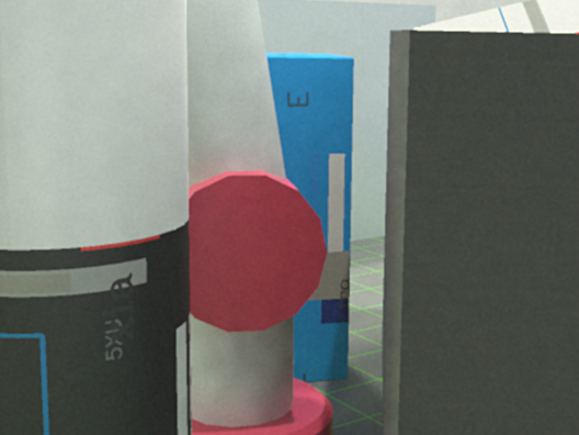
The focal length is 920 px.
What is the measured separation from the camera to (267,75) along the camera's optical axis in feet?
1.39

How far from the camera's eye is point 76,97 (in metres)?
0.27

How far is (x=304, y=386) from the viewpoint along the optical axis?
48.6cm

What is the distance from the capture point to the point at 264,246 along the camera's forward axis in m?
0.41

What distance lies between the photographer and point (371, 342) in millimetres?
658

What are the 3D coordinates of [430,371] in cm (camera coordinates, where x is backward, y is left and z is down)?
(-24.7, -3.8, 4.2)

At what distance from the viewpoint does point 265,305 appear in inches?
16.38

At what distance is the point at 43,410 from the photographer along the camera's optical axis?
0.28 m

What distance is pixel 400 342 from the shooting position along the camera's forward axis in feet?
0.81

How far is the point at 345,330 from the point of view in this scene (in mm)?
582
